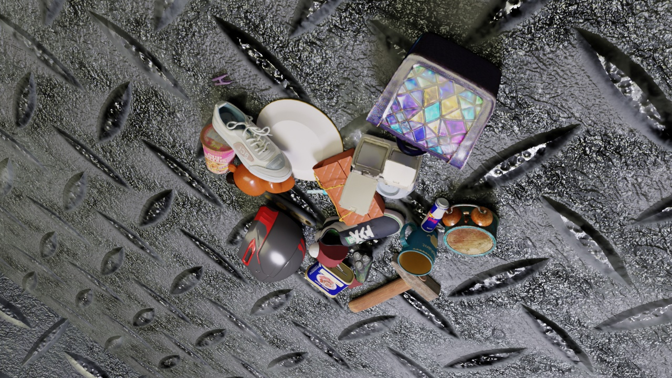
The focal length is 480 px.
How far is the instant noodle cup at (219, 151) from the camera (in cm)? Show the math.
Edges: (200, 135), (228, 170)
Physical size: about 11.3 cm
Size in the image = sqrt((228 - 200)^2 + (170 - 135)^2) = 45 px
Depth = focal length * physical size / size in the image = 480 * 11.3 / 45 = 120.5 cm
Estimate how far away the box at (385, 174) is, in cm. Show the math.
Edges: (384, 139), (360, 215)
Physical size: about 16.2 cm
Size in the image = sqrt((384 - 360)^2 + (215 - 139)^2) = 80 px
Depth = focal length * physical size / size in the image = 480 * 16.2 / 80 = 97.2 cm
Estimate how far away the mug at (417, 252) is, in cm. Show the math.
Edges: (414, 223), (414, 275)
Physical size: about 12.5 cm
Size in the image = 275 - 223 = 52 px
Depth = focal length * physical size / size in the image = 480 * 12.5 / 52 = 115.4 cm
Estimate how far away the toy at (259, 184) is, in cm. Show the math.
Edges: (226, 174), (290, 189)
Physical size: about 16.5 cm
Size in the image = sqrt((290 - 226)^2 + (189 - 174)^2) = 66 px
Depth = focal length * physical size / size in the image = 480 * 16.5 / 66 = 120.0 cm
